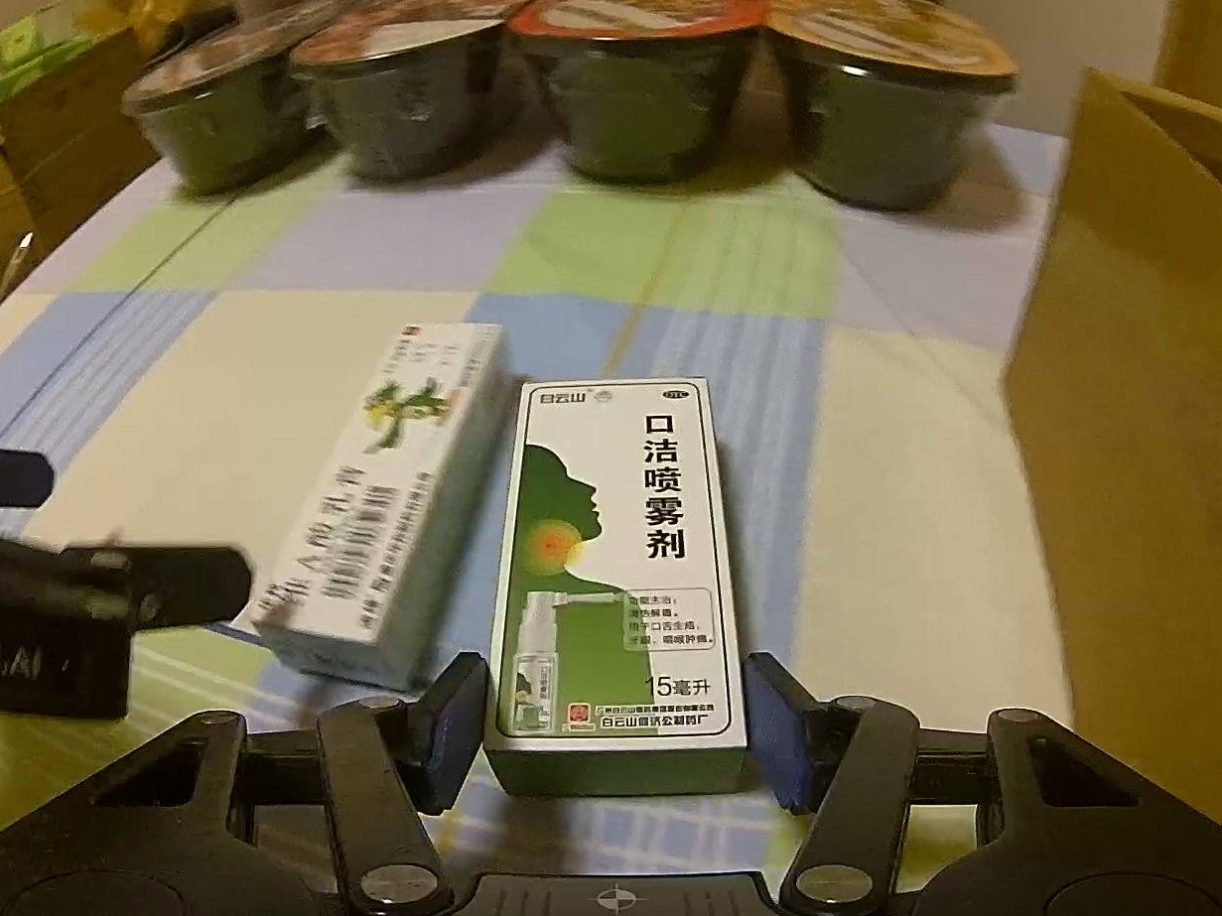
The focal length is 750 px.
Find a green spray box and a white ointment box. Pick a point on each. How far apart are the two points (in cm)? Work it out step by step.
Green spray box: at (625, 562), depth: about 15.6 cm
White ointment box: at (393, 489), depth: about 20.0 cm
Difference in the image plane: about 6.5 cm
Depth difference = 20.0 - 15.6 = 4.4 cm
Distance = sqrt(difference in the image plane^2 + depth difference^2) = sqrt(6.5^2 + 4.4^2) = 7.8 cm
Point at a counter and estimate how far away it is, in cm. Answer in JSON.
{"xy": [171, 372], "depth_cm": 29.0}
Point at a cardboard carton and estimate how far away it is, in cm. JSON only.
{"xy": [1213, 499], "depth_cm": 11.0}
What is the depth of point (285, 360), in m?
0.287
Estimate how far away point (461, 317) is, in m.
0.297
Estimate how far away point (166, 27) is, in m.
1.003
